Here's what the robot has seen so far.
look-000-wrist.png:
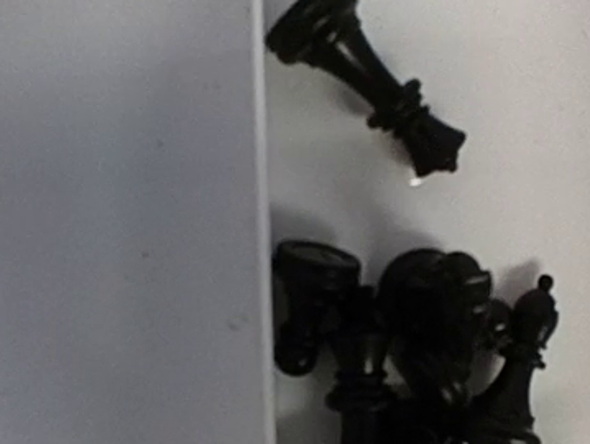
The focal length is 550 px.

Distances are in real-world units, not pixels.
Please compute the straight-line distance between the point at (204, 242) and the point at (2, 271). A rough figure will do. Approx. 44 millimeters
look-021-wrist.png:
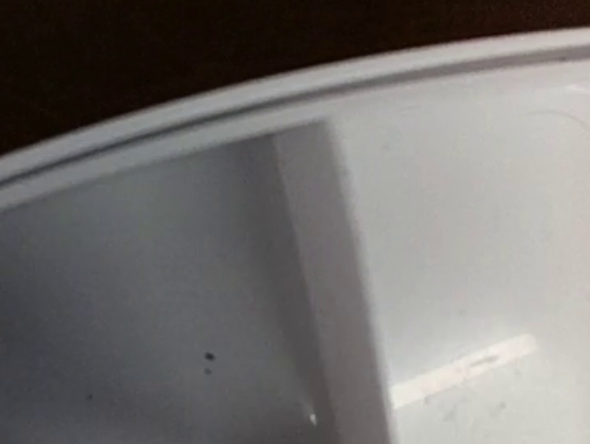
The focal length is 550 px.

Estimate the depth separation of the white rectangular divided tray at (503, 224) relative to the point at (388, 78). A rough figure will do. Approx. 48 millimeters
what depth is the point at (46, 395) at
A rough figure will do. Approx. 83 millimeters
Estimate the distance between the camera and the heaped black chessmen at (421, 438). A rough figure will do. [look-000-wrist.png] Approx. 101 millimeters
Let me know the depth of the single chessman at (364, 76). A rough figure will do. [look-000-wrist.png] Approx. 104 millimeters
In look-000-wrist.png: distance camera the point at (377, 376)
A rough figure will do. Approx. 103 millimeters
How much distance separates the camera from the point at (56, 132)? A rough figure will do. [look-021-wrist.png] Approx. 81 millimeters
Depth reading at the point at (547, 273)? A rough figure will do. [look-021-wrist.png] Approx. 101 millimeters
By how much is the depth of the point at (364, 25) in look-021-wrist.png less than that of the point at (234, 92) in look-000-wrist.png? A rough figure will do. 20 millimeters
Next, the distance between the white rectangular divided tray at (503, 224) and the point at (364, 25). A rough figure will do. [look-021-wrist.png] Approx. 43 millimeters
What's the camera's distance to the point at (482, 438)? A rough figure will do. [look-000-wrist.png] Approx. 102 millimeters
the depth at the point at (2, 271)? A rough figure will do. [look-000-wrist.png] Approx. 105 millimeters
